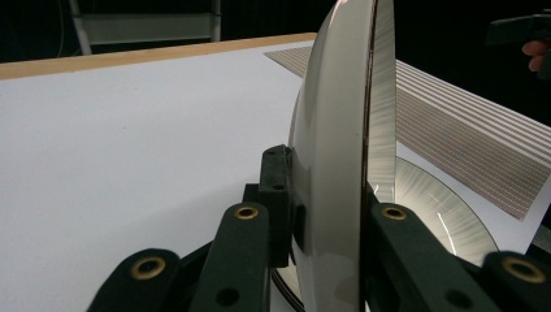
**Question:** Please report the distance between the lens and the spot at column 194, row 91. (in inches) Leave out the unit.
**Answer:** 15.3

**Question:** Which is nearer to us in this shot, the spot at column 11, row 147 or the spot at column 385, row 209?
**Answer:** spot at column 385, row 209

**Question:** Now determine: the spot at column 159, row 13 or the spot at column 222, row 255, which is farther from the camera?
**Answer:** spot at column 159, row 13

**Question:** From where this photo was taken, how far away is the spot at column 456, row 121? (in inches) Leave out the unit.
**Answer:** 17.2

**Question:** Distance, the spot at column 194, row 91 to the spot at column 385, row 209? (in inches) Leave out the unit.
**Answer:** 14.1

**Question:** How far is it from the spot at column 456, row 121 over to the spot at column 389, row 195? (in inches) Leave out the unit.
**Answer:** 11.9

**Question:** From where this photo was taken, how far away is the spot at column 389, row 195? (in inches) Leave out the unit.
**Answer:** 8.7

